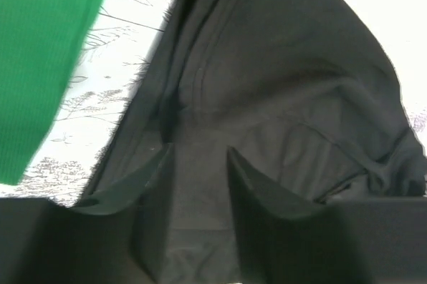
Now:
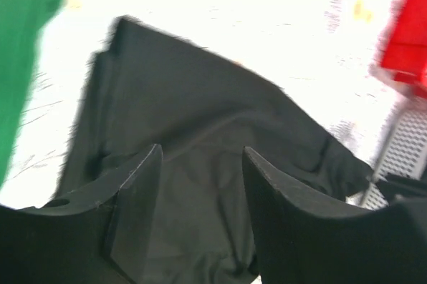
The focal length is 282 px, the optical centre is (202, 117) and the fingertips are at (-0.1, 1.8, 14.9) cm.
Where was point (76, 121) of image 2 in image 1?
[147, 59]
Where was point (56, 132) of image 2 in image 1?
[122, 67]
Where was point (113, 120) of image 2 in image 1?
[196, 63]
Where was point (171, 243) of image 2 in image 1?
[217, 217]
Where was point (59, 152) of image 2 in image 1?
[122, 94]
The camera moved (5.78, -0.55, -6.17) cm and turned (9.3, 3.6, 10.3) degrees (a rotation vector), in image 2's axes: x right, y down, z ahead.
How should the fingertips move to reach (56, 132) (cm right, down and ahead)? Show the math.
In image 1: (122, 67)
Lens distortion: small
Corrected for the turn = (122, 67) rotated by (-9.3, -3.6, -10.3) degrees = (100, 129)
Shift in x = 100 - 56 = 44 px
Pixels from centre = 100 - 202 = -102 px
Depth = (focal length * move right - pixels from centre * move ahead) / shift = (282 * 5.78 - (-102) * (-6.17)) / 44 = (1629.96 - 629.34) / 44 = 1000.62 / 44 = 22.7 cm
Right of the camera = (x - centre x) * depth / focal length = (56 - 202) * 22.7 / 282 = -11.8 cm
Down from the camera = (y - centre y) * depth / focal length = (132 - 117) * 22.7 / 282 = 1.2 cm
Offset = (right, down, depth) - fingertips = (-11.8, 1.2, 22.7) - (-0.1, 1.8, 14.9) = (-11.7, -0.6, 7.8) cm
Would the fingertips close on that exact spot? no
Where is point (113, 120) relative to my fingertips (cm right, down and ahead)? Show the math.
In image 1: (196, 63)
Lens distortion: small
Corrected for the turn = (196, 63) rotated by (-9.3, -3.6, -10.3) degrees = (173, 113)
Shift in x = 173 - 113 = 60 px
Pixels from centre = 173 - 202 = -29 px
Depth = (focal length * move right - pixels from centre * move ahead) / shift = (282 * 5.78 - (-29) * (-6.17)) / 60 = (1629.96 - 178.93) / 60 = 1451.03 / 60 = 24.2 cm
Right of the camera = (x - centre x) * depth / focal length = (113 - 202) * 24.2 / 282 = -7.6 cm
Down from the camera = (y - centre y) * depth / focal length = (120 - 117) * 24.2 / 282 = 0.3 cm
Offset = (right, down, depth) - fingertips = (-7.6, 0.3, 24.2) - (-0.1, 1.8, 14.9) = (-7.5, -1.5, 9.3) cm
Would the fingertips close on that exact spot? no
